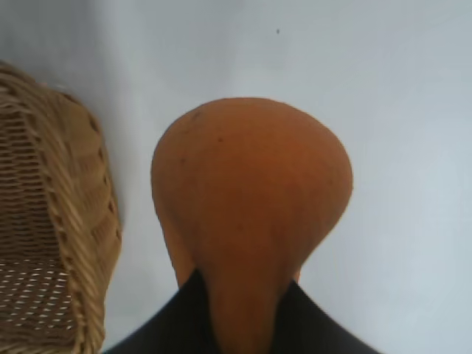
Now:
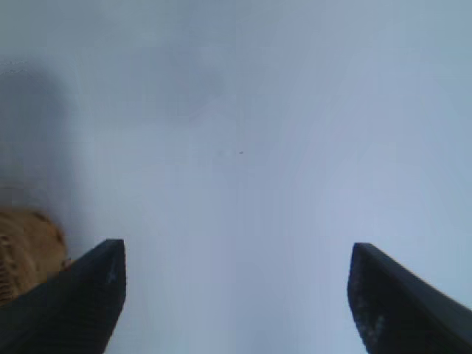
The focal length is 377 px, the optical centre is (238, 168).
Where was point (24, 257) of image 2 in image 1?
[47, 130]
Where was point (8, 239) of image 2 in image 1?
[27, 106]
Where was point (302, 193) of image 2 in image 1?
[376, 86]
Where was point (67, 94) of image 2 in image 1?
out of view
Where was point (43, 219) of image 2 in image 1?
[75, 102]
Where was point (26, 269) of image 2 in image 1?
[49, 143]
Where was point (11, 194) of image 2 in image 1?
[41, 76]
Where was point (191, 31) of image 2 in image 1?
out of view
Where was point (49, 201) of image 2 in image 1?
[82, 86]
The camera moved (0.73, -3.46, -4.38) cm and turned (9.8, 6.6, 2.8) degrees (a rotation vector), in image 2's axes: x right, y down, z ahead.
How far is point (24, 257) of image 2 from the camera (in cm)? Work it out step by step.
Same point in image 1: (47, 130)
Lens distortion: small
Without the rotation = (47, 130) rotated by (-9.8, -6.6, -2.8) degrees = (-11, 205)
Parallax in y = 205 - 257 = -52 px
Pixels from centre = 205 - 168 = 37 px
Depth = (focal length * move down - pixels from centre * move ahead) / parallax = (377 * (-3.46) - 37 * (-4.38)) / (-52) = (-1304.42 - (-162.06)) / (-52) = -1142.36 / (-52) = 22.0 cm
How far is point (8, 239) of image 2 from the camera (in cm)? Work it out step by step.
Same point in image 1: (27, 106)
Lens distortion: small
Without the rotation = (27, 106) rotated by (-9.8, -6.6, -2.8) degrees = (-33, 181)
Parallax in y = 181 - 239 = -58 px
Pixels from centre = 181 - 168 = 13 px
Depth = (focal length * move down - pixels from centre * move ahead) / parallax = (377 * (-3.46) - 13 * (-4.38)) / (-58) = (-1304.42 - (-56.94)) / (-58) = -1247.48 / (-58) = 21.5 cm
